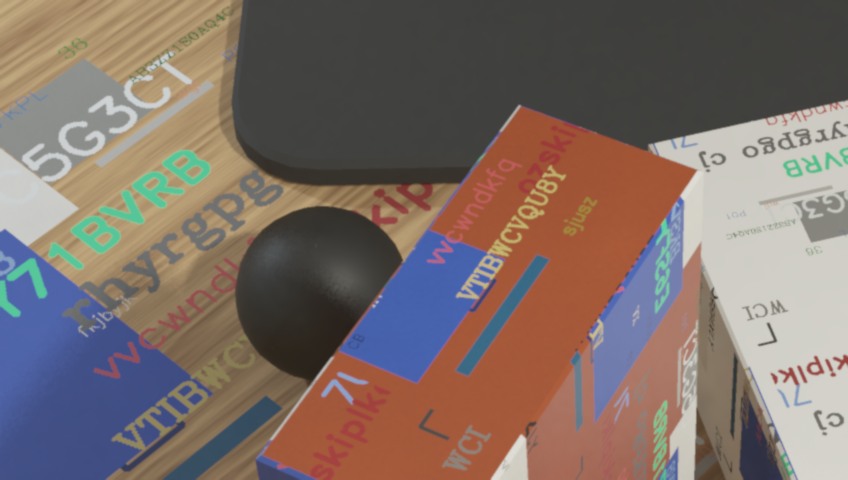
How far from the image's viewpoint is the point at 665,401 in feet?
1.565

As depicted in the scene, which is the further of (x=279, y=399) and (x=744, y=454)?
(x=279, y=399)

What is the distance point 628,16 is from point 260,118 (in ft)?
0.345

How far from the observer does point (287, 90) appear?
0.680 meters

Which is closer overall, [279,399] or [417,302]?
[417,302]

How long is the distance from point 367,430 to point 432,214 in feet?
0.824

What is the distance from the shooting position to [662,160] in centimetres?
44.9

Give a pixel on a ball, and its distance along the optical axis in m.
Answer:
(311,284), 0.596 m

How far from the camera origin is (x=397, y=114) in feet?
2.204

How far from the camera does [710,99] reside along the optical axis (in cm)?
66.8

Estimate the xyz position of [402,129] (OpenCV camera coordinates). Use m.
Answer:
(-0.006, -0.029, 0.668)

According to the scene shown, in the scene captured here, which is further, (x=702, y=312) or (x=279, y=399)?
(x=279, y=399)

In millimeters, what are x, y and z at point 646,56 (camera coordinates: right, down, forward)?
(60, -49, 680)

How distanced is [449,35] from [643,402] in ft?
0.802

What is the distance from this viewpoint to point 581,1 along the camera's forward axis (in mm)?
696

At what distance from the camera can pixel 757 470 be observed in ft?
1.847

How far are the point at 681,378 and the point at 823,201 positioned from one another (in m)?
0.117

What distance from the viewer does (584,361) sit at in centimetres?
42.4
